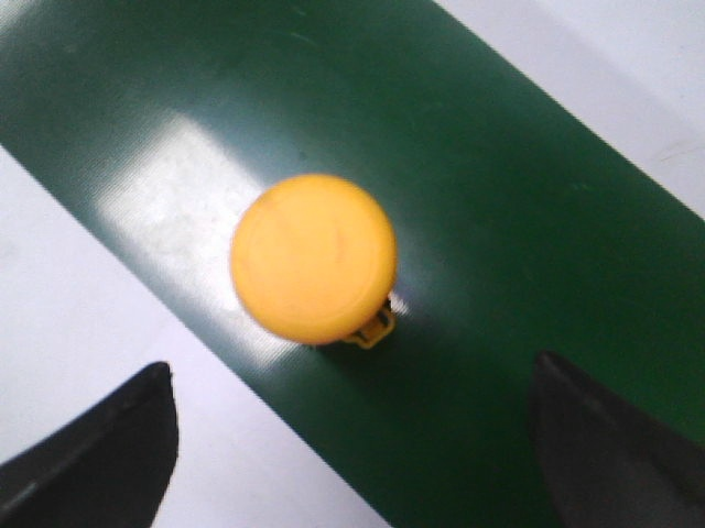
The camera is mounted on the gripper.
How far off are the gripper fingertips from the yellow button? 3.5 cm
